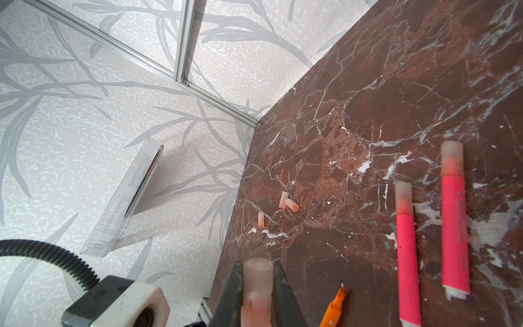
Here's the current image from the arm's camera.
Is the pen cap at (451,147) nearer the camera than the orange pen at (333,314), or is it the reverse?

the pen cap

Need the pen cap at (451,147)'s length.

around 3.4 centimeters

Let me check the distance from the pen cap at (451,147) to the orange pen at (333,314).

around 22.0 centimeters

